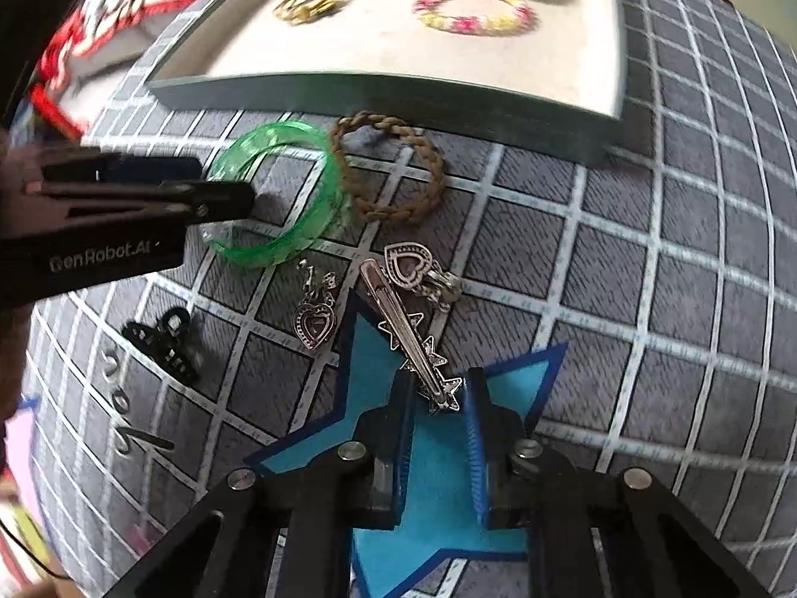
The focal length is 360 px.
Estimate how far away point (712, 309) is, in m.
0.127
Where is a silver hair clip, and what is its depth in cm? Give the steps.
Position in the image: (401, 325)
Edges: (363, 261), (455, 410)
Apparent size = sqrt((455 - 363)^2 + (410 - 261)^2) = 175 px
Real size ≈ 6.8 cm
Distance from the camera = focal length * real size / apparent size = 360 * 6.8 / 175 = 14.0 cm
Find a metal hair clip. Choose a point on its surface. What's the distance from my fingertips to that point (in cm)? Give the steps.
Where the fingertips would meet: pixel (439, 389), depth ≈ 12.9 cm
Metal hair clip: pixel (424, 279), depth ≈ 14.0 cm
Forward = object depth - fingertip depth = 14.0 - 12.9 = 1.1 cm
Right of the fingertips ≈ -0.6 cm
Down from the fingertips ≈ -4.0 cm
Distance = sqrt(forward^2 + right^2 + down^2) = sqrt(1.1^2 + (-0.6)^2 + (-4.0)^2) = 4.2 cm
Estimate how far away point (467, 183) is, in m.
0.151
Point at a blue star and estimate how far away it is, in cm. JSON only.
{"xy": [440, 527], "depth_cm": 11.7}
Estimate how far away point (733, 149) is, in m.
0.147
